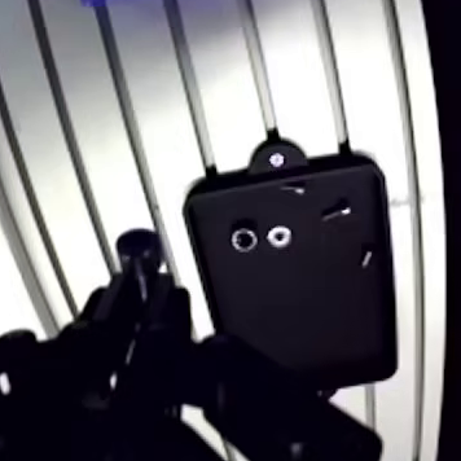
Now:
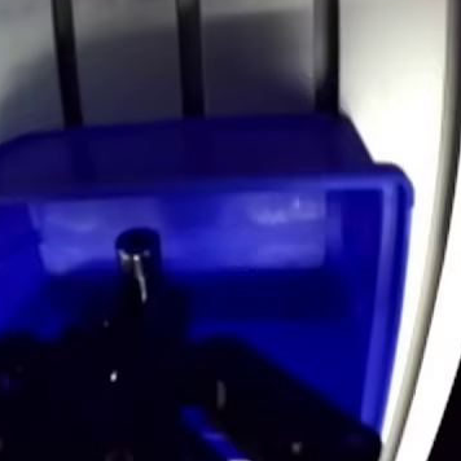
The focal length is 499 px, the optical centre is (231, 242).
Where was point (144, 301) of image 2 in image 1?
on the gripper
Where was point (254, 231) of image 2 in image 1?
out of view
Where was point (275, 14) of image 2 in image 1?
out of view
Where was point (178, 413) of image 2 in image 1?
on the gripper
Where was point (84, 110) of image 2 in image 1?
out of view
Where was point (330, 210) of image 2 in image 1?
out of view
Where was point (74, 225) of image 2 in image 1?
out of view
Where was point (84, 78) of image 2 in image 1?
out of view
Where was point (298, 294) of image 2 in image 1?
out of view
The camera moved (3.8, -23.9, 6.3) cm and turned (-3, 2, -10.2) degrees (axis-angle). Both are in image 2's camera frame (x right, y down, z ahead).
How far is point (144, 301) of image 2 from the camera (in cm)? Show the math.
In image 1: it moves with the camera, so can't triangulate
Depth by eye ≈ 15.7 cm
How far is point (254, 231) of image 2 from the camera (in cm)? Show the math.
In image 1: out of view, so can't triangulate
Depth by eye ≈ 20.0 cm
